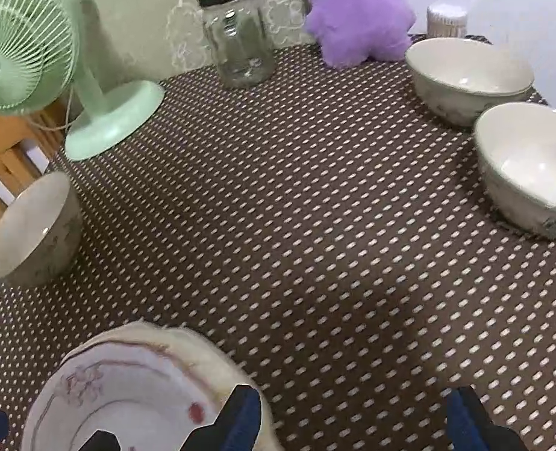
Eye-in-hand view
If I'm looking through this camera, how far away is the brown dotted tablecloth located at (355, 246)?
The brown dotted tablecloth located at (355, 246) sits about 0.275 m away.
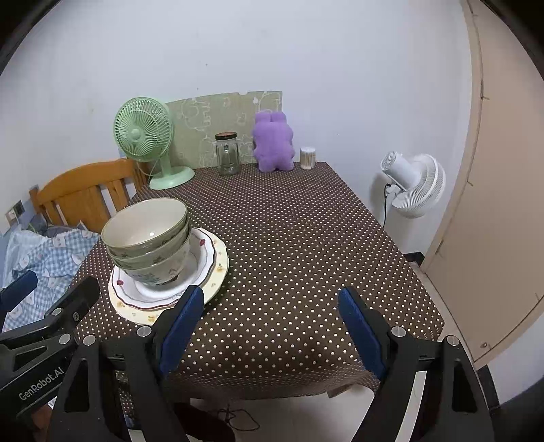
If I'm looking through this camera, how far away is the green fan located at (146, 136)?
The green fan located at (146, 136) sits about 0.474 m away.
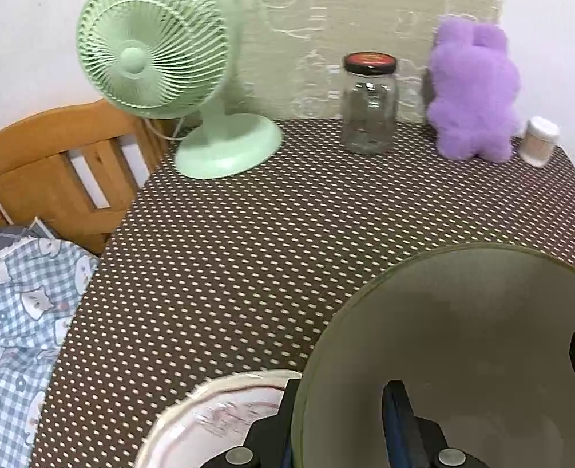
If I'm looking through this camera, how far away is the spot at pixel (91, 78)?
The spot at pixel (91, 78) sits about 0.377 m away.
